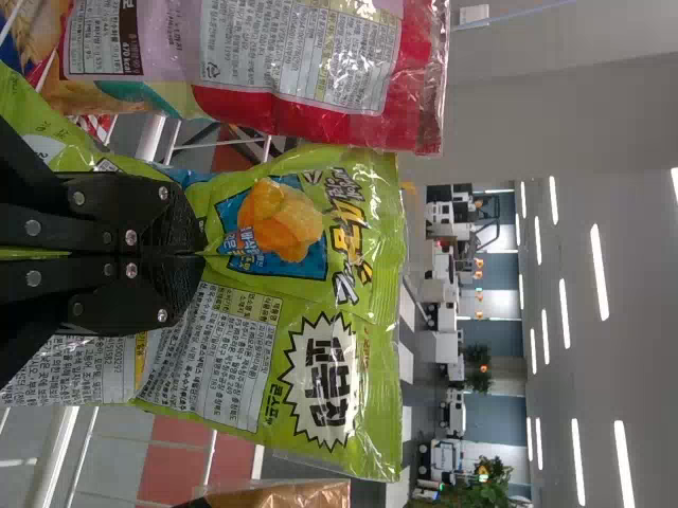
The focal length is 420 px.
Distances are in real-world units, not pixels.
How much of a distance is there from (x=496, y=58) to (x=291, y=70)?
1.75 m

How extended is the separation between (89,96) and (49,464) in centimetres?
20.2

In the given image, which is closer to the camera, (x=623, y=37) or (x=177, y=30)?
(x=177, y=30)

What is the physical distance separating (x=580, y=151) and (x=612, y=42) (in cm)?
49.7

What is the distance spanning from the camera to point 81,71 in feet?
0.72

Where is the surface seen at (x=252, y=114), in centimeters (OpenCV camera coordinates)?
(-5.0, -7.5, 22.7)

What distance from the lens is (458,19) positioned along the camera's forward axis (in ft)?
5.58

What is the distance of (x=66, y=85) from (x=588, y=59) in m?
1.86

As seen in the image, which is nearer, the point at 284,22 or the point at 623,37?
the point at 284,22

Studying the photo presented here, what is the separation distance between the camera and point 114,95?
0.23m

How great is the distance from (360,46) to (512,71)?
1.71 meters

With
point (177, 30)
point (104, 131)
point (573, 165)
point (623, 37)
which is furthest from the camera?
point (573, 165)

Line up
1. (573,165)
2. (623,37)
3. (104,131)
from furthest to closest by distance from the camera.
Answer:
(573,165) > (623,37) > (104,131)

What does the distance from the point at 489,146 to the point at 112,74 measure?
1976mm

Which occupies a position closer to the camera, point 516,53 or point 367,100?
point 367,100

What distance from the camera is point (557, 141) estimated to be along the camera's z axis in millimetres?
1891

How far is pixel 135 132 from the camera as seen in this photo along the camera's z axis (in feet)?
0.95

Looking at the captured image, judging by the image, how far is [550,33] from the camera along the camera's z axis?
1620mm

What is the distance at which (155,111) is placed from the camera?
243 mm

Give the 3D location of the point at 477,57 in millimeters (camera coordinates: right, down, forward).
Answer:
(549, -800, 1705)

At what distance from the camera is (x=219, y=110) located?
22.9cm

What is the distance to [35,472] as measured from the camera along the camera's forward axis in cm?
21.9

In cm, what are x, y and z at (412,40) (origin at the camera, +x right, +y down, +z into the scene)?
(3.8, -11.7, 22.9)
